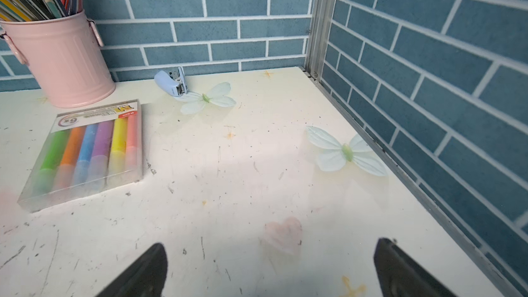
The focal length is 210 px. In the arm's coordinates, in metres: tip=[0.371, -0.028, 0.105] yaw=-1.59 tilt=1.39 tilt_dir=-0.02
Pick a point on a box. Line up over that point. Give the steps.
Box: pixel (89, 159)
Spot straight below the gripper: below the picture
Gap right in the picture ≈ -0.194 m
Gap up in the picture ≈ 0.128 m
Picture right, in the arm's axes = (cos(yaw), sin(yaw)) = (cos(-1.59), sin(-1.59)) = (-0.019, -1.000)
Picture up, in the arm's axes = (-sin(yaw), cos(yaw)) = (1.000, -0.019)
Move = gap right * picture right + gap up * picture up = -0.194 * (-0.019, -1.000) + 0.128 * (1.000, -0.019) = (0.132, 0.192) m
Goal = tip + move = (0.371, -0.028) + (0.132, 0.192) = (0.503, 0.164) m
Length of the move = sqrt(0.132^2 + 0.192^2) = 0.233 m
Lined up to begin with (within 0.02 m)? 0.233 >= 0.02, so no
